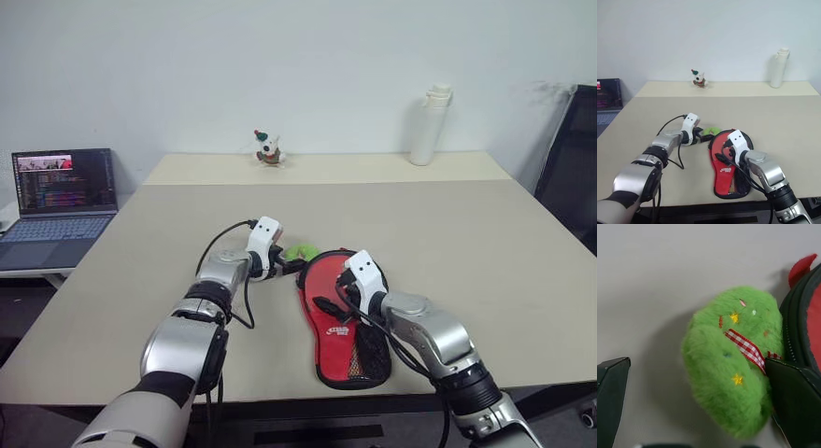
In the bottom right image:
### Could a parallel gripper set to 2 centimeters close around the fuzzy green charm at <731, 358>? Reply YES or NO.
NO.

### What is the depth value of the fuzzy green charm at <731, 358>?
Along the camera's viewing axis, the fuzzy green charm at <731, 358> is 8.4 centimeters out.

